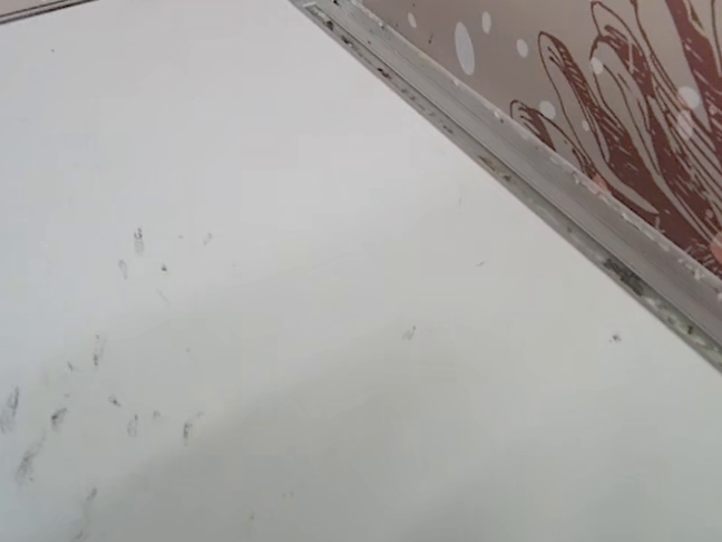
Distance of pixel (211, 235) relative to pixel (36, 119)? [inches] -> 5 in
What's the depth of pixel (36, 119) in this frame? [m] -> 0.36 m
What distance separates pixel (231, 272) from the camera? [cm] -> 29 cm
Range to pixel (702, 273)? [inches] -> 13 in
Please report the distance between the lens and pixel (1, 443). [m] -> 0.24 m
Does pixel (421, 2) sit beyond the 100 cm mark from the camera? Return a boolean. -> false
